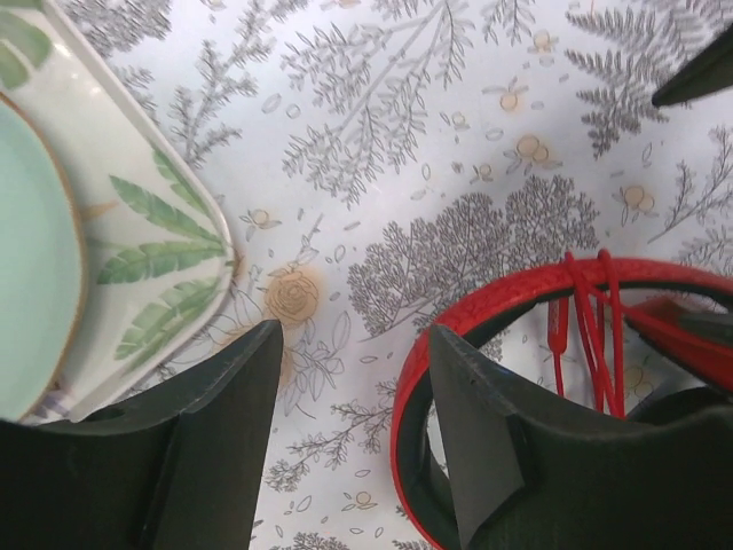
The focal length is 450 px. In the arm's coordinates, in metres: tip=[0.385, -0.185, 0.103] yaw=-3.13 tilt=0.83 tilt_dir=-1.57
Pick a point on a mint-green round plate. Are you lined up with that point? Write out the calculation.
Mint-green round plate: at (41, 246)
Going straight down, the gripper lands at: (353, 306)
Error right in the picture ≈ -0.147 m
Error up in the picture ≈ 0.030 m
Picture right, in the arm's axes = (cos(yaw), sin(yaw)) = (cos(-3.13), sin(-3.13)) = (-1.000, -0.012)
Picture up, in the arm's axes = (-sin(yaw), cos(yaw)) = (0.012, -1.000)
Move = error right × picture right + error up × picture up = -0.147 × (-1.000, -0.012) + 0.030 × (0.012, -1.000) = (0.147, -0.028) m
New position = tip + move = (0.385, -0.185) + (0.147, -0.028) = (0.532, -0.213) m
Length of the move = √(0.147² + (-0.028)²) = 0.150 m
Lined up (within 0.02 m)? 0.150 ≥ 0.02, so no
